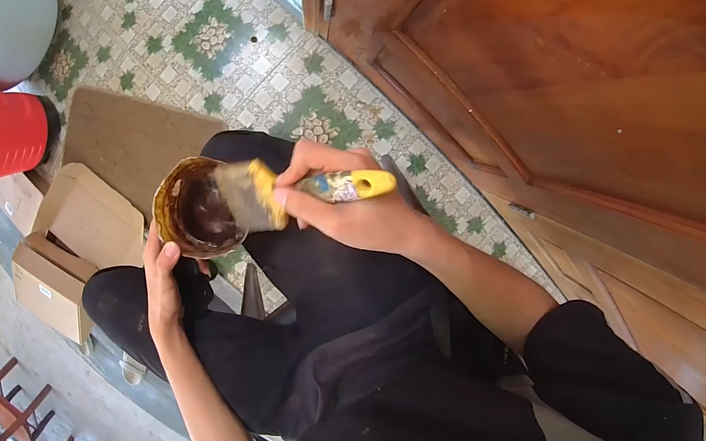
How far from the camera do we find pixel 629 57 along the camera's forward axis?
18.7cm

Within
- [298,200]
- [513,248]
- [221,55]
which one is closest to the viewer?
[298,200]

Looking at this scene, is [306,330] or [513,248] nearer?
[306,330]

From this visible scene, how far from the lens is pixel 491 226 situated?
42.62 inches

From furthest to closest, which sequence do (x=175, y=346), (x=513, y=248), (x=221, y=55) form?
(x=513, y=248) → (x=221, y=55) → (x=175, y=346)

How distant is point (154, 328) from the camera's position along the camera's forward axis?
40.2 centimetres

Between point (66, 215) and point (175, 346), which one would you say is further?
point (66, 215)

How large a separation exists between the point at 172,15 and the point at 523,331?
44.12 inches

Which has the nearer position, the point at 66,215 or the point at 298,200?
the point at 298,200

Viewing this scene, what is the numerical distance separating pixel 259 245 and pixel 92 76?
0.896 m

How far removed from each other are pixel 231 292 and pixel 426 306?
2.506 feet

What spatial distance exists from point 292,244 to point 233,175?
0.538 ft

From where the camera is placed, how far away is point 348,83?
93.0 cm

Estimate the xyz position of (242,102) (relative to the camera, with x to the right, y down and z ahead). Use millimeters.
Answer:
(-304, -323, 915)

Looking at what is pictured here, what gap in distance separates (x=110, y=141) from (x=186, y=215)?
2.269 ft

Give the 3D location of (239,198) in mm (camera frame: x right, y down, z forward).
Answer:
(-117, -21, 358)

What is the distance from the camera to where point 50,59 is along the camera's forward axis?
798mm

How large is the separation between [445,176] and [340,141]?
325mm

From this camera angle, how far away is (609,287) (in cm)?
64.5

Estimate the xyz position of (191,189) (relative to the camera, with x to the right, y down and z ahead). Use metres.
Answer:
(-0.224, -0.039, 0.461)

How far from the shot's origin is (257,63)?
0.894 metres

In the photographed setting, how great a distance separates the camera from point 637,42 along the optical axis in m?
0.167

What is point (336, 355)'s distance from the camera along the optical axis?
0.438 metres
